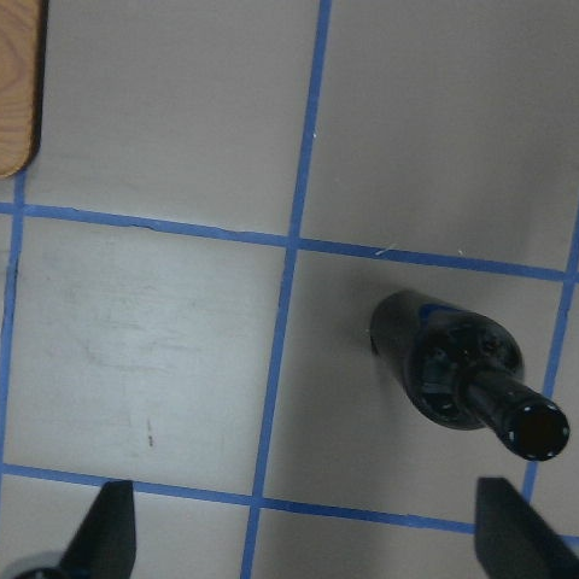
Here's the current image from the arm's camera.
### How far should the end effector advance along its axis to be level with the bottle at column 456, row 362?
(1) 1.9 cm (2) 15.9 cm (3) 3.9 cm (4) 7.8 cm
(2) 15.9 cm

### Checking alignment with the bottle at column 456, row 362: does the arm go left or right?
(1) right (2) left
(1) right

